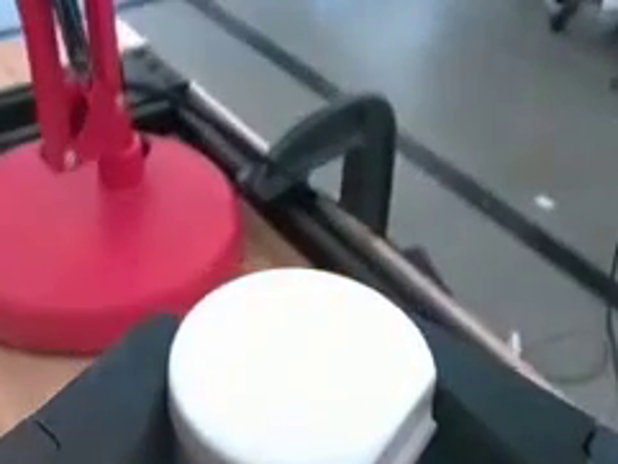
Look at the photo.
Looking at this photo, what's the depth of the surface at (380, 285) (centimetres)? 37.5
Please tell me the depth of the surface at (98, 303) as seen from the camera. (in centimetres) 34.4
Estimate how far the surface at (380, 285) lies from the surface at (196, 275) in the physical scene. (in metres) 0.082
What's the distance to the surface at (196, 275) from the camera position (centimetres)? 36.4
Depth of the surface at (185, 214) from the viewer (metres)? 0.392
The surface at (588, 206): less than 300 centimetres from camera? Yes
